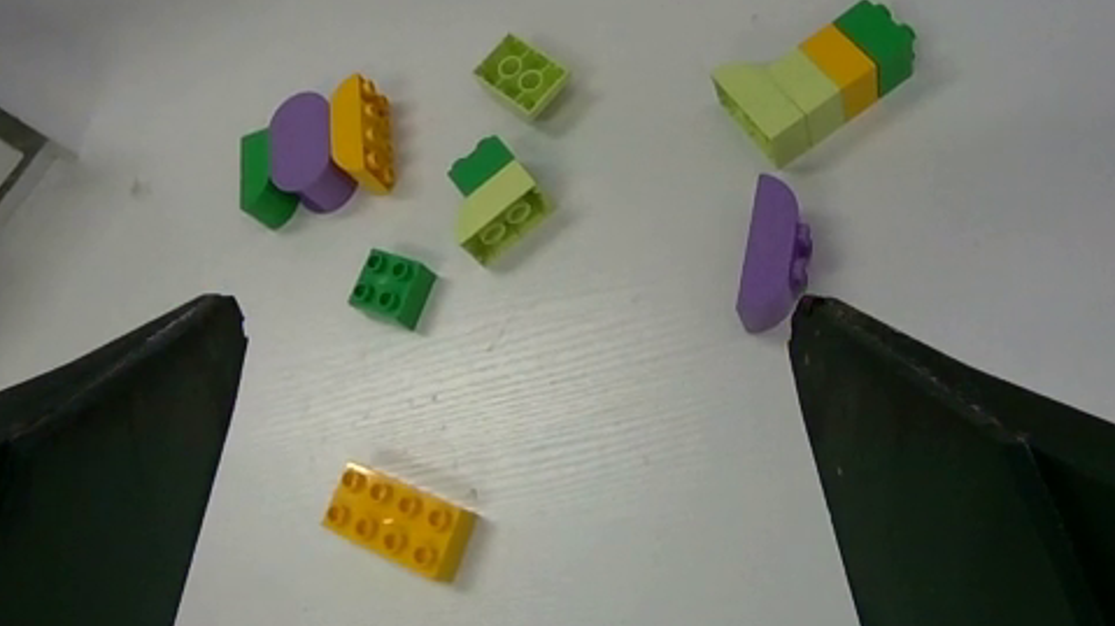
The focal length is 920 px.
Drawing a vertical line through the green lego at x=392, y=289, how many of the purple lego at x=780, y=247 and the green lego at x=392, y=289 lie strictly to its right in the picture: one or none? One.
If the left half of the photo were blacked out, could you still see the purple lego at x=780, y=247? Yes.
